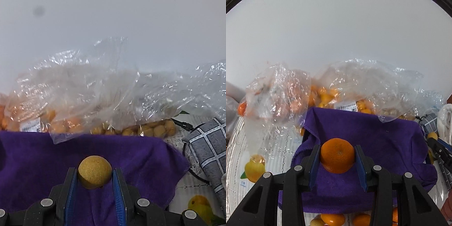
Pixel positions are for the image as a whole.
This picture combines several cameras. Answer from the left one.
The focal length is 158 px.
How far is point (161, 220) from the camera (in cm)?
6.2
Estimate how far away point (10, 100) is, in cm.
31.4
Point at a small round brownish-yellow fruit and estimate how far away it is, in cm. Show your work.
Pixel: (95, 171)
Opposite edges: (80, 181), (109, 162)
Apparent span = √((109 - 80)² + (181 - 162)²) = 35 px
True span ≈ 2.6 cm
Distance from the camera = focal length × true span / apparent span = 158 × 2.6 / 35 = 11.7 cm
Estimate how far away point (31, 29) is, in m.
0.240
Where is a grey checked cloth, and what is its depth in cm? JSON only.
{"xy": [214, 153], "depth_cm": 18.2}
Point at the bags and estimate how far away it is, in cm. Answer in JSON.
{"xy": [81, 102], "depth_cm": 26.8}
